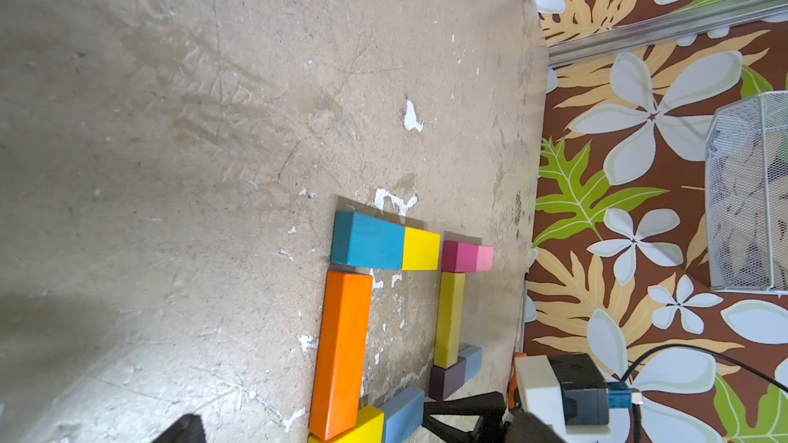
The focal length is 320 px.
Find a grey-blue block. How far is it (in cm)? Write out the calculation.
Pixel: (366, 244)
Edge pixels: (365, 267), (371, 217)
Apparent span = √((371 − 365)² + (267 − 217)²) = 50 px
True span ≈ 2.9 cm
Distance = focal length × true span ÷ apparent span = 320 × 2.9 ÷ 50 = 18.6 cm
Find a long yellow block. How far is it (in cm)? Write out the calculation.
Pixel: (420, 241)
Edge pixels: (420, 269), (423, 230)
Apparent span = √((423 − 420)² + (269 − 230)²) = 39 px
True span ≈ 2.9 cm
Distance = focal length × true span ÷ apparent span = 320 × 2.9 ÷ 39 = 23.8 cm
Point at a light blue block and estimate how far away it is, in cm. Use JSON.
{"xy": [470, 353], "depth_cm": 37.6}
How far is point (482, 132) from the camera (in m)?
0.38
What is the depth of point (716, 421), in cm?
54.7
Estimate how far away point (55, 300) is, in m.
0.10
